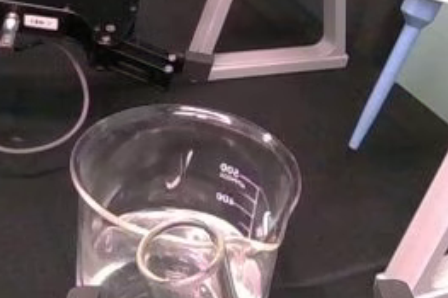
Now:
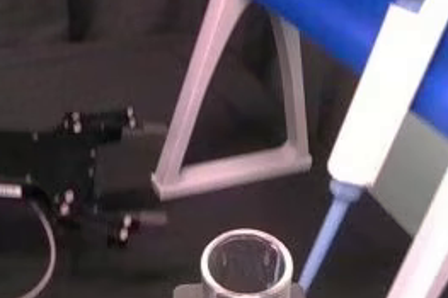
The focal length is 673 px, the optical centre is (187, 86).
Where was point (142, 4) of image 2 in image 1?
out of view
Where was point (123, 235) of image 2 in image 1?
[168, 69]
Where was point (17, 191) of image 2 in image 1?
[54, 24]
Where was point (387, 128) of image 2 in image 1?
out of view
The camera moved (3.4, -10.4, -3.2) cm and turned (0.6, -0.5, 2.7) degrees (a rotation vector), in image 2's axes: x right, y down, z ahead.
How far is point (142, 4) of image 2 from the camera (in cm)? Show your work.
In image 1: out of view, so can't triangulate
Depth by eye ≈ 93.9 cm
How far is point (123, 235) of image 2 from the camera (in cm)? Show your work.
In image 1: (168, 69)
Lens distortion: small
Without the rotation = (168, 69) rotated by (-0.6, 0.5, -2.7) degrees = (173, 77)
Parallax in y = 77 - 235 = -158 px
Pixels from centre = 77 - 86 = -9 px
Depth = (focal length · move down - pixels from centre · move ahead) / parallax = (673 · (-10.4) - (-9) · (-3.2)) / (-158) = (-6999.2 - 28.8) / (-158) = -7028 / (-158) = 44.5 cm
